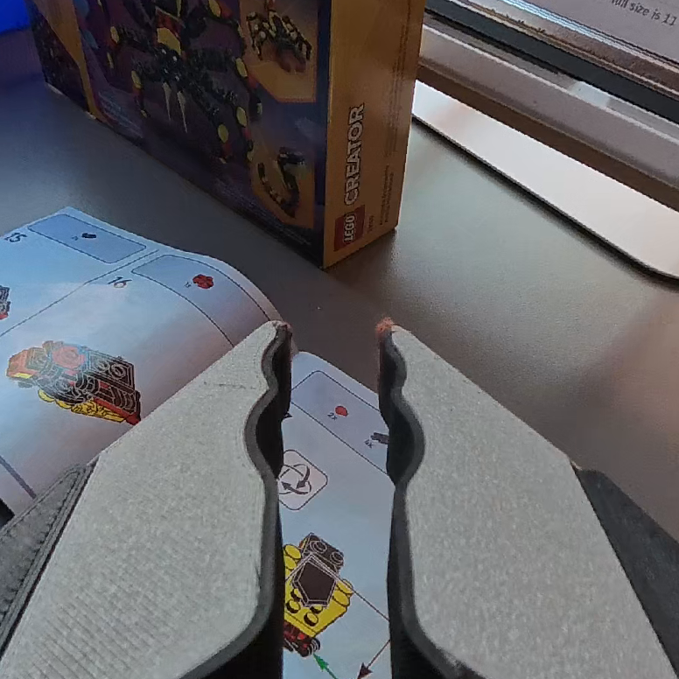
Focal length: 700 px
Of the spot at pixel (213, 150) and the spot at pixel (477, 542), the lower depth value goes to the spot at pixel (477, 542).
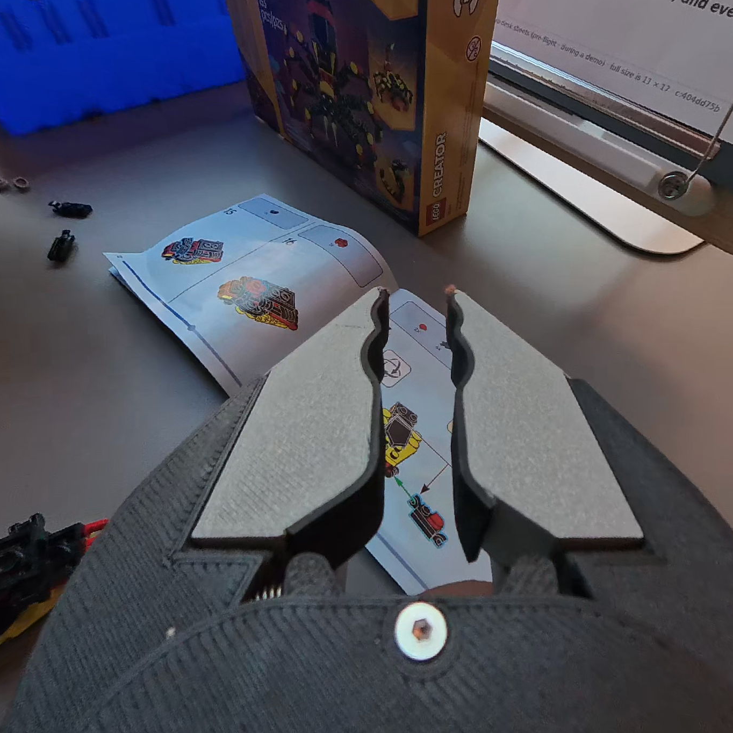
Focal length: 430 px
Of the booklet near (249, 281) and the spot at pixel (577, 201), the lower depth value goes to the booklet near (249, 281).
